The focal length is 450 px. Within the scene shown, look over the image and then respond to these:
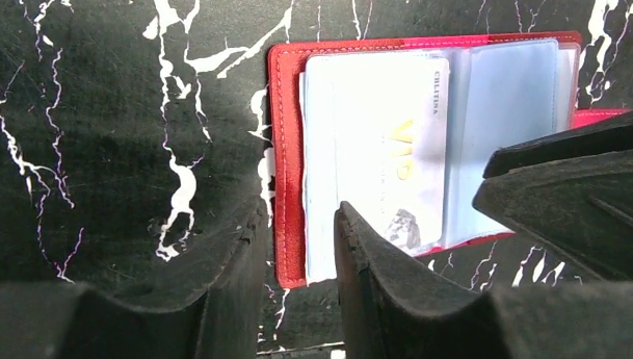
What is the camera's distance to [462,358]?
40 millimetres

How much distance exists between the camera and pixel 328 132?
6.94 inches

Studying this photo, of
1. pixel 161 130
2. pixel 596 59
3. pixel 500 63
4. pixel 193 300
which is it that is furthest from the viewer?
pixel 596 59

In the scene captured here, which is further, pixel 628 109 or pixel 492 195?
pixel 628 109

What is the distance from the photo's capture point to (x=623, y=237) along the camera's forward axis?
0.14 m

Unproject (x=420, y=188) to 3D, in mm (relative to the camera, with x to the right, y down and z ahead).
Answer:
(46, 4, 201)

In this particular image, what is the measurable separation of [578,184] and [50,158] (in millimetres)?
174

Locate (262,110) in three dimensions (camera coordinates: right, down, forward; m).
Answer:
(-0.021, -0.027, 0.172)

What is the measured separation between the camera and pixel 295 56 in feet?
0.55

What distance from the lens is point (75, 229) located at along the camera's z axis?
0.16m

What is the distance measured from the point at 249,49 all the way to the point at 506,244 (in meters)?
0.18

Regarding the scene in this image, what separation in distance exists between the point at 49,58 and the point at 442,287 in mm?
135

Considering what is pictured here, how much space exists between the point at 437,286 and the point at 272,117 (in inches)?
4.24

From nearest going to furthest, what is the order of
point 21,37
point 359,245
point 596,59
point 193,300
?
point 193,300
point 359,245
point 21,37
point 596,59

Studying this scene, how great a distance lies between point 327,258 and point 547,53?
0.14 metres

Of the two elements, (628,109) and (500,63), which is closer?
(500,63)

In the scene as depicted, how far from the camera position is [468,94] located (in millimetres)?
195

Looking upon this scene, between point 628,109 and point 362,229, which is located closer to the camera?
point 362,229

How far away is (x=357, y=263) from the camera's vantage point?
0.09 meters

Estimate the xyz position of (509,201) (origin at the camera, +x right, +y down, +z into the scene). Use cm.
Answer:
(6.7, 0.7, 15.9)

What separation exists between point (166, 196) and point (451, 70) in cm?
12.6

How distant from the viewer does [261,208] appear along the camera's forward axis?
0.452ft

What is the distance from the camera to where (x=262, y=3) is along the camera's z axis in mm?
158
